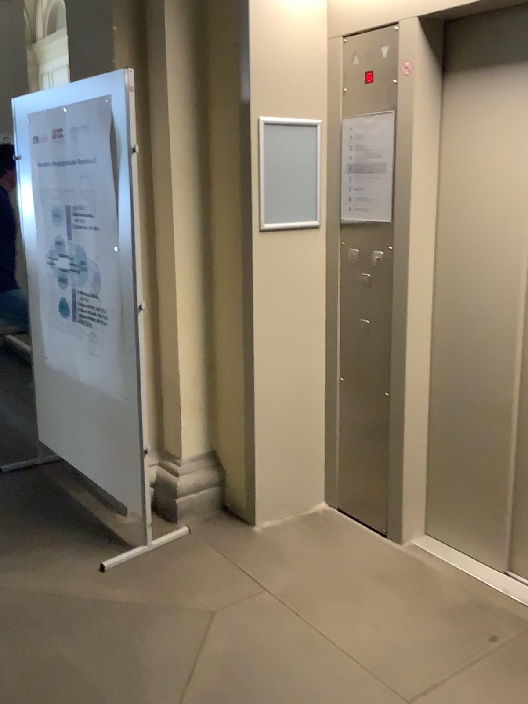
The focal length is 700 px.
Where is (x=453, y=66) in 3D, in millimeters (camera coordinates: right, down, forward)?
(717, -1084, 2620)

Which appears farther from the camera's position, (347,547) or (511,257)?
(347,547)

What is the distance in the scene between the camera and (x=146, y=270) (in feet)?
10.6

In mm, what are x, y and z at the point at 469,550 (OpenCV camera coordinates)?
(843, 815, 2910)

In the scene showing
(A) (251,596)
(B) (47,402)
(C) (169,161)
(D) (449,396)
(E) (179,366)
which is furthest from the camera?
(B) (47,402)

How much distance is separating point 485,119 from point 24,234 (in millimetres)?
2374

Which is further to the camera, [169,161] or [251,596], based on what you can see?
[169,161]

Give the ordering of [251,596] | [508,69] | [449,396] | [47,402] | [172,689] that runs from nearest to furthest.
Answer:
[172,689], [508,69], [251,596], [449,396], [47,402]

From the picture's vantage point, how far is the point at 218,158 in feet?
9.81

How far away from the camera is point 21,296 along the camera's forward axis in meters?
4.24

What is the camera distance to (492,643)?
7.80 ft

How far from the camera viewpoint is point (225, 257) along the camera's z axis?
3.09 meters

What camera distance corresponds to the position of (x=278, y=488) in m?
3.25

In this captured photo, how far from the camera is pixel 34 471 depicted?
3812mm

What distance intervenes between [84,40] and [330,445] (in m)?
2.19

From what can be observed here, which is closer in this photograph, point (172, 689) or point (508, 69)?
point (172, 689)

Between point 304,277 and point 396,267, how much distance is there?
0.46 meters

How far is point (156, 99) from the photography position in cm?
303

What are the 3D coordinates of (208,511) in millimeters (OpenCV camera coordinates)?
(-255, 739, 3315)

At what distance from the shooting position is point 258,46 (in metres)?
2.78

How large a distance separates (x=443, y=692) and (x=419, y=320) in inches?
52.7

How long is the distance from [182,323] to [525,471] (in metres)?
1.60

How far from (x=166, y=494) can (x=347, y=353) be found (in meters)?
1.03
